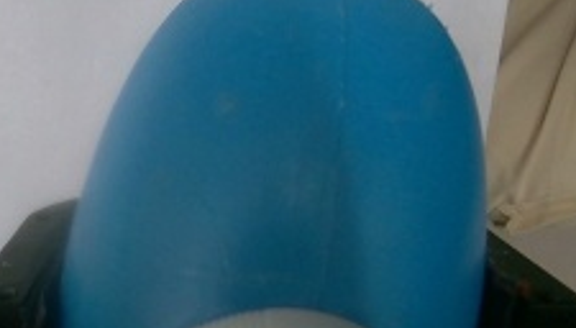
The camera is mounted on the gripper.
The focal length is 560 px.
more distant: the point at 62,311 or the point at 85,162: The point at 85,162.
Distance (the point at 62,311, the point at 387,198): 5 cm.
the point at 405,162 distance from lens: 8 cm.
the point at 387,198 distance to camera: 8 cm.
